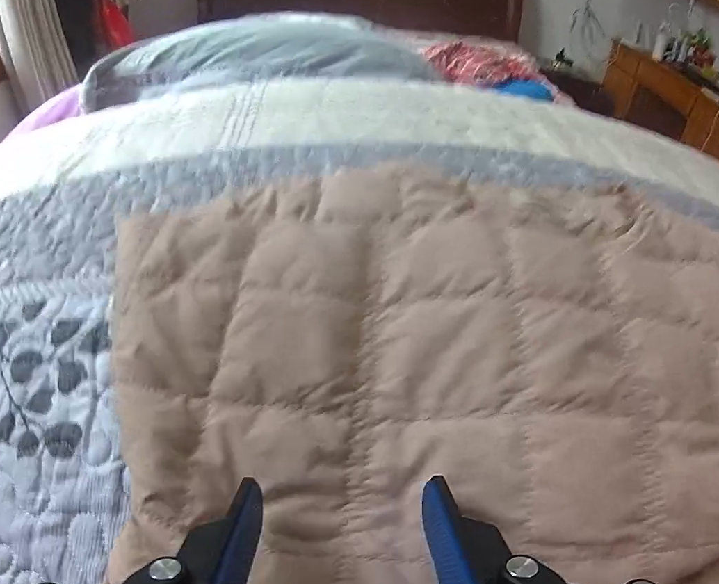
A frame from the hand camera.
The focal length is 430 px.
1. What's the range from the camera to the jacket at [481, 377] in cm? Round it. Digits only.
15
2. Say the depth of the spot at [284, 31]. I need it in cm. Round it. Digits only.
72
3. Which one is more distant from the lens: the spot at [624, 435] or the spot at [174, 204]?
spot at [174, 204]
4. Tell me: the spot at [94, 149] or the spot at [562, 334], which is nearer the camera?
spot at [562, 334]
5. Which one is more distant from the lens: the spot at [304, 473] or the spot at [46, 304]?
spot at [46, 304]
